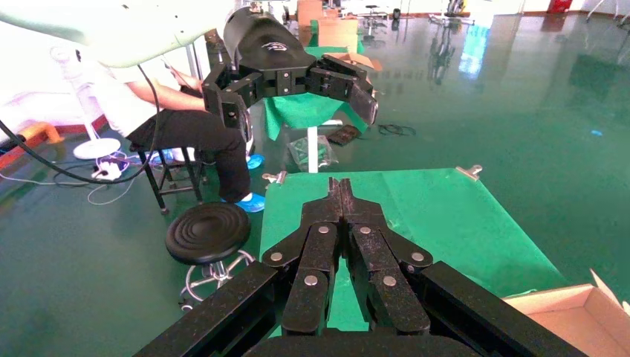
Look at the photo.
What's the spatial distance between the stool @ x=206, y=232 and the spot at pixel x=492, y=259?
0.90 m.
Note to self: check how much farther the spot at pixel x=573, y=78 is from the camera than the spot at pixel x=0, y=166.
1.49 m.
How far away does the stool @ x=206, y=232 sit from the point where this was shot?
1.16 m.
